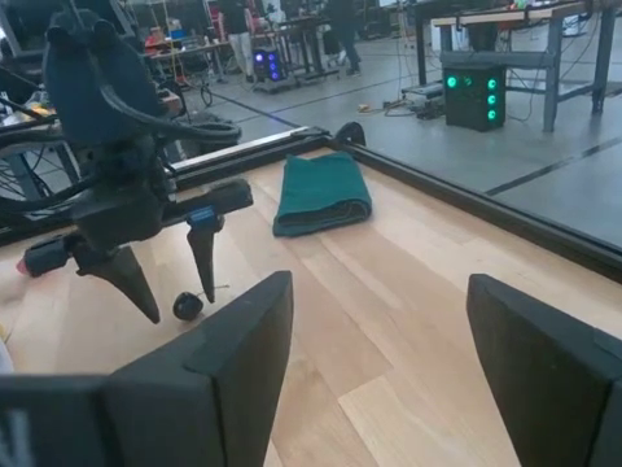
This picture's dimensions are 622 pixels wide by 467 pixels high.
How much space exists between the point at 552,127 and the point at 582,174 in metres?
0.83

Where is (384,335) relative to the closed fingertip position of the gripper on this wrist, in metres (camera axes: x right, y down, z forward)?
(0.039, 0.061, 0.214)

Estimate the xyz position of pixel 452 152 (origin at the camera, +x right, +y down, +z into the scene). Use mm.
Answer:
(990, -565, 2857)

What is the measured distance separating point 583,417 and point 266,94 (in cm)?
502.6

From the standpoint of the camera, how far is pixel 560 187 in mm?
2125

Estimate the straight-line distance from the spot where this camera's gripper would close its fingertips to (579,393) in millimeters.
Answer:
53

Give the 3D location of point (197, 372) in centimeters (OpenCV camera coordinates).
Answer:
(-1.6, 2.0, 6.2)

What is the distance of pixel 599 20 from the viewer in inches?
111.28

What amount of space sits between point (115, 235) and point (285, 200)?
0.27m

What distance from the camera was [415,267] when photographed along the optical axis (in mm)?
396

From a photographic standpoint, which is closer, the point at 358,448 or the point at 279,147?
the point at 358,448

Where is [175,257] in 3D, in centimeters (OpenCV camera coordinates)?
(-15.9, 2.8, 51.0)

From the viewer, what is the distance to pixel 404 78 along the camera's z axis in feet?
13.65

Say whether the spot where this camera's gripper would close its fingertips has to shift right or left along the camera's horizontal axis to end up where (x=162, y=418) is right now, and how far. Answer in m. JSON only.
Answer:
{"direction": "left", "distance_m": 0.035}

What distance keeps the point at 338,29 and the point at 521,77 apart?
228.7cm

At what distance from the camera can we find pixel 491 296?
0.289 feet

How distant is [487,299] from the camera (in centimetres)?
8.9

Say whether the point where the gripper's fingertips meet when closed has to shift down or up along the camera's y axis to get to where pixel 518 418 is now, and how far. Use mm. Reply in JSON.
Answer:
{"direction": "down", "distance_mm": 18}

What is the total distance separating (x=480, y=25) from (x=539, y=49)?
48.9 cm

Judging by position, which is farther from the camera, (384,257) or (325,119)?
(325,119)

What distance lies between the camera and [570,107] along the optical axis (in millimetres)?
3203

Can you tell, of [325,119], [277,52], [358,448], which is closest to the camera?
[358,448]

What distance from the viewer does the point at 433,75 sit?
3752 mm

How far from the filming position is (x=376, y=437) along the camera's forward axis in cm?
24.8

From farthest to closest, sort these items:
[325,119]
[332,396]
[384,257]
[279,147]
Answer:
[325,119] > [279,147] > [384,257] > [332,396]

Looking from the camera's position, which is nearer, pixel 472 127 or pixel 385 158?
pixel 385 158

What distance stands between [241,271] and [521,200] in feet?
6.62
